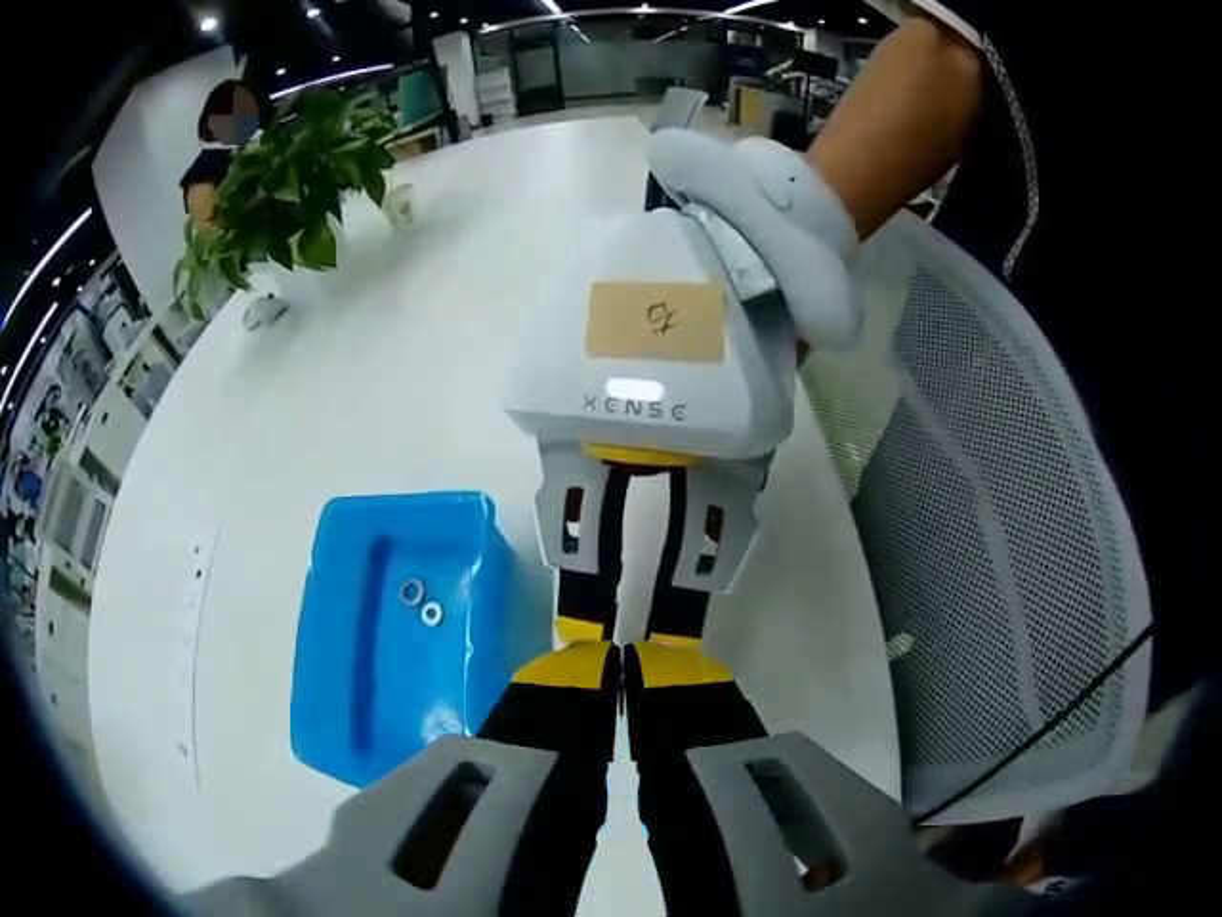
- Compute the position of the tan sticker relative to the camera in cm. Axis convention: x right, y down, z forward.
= (0.4, -2.5, 6.9)
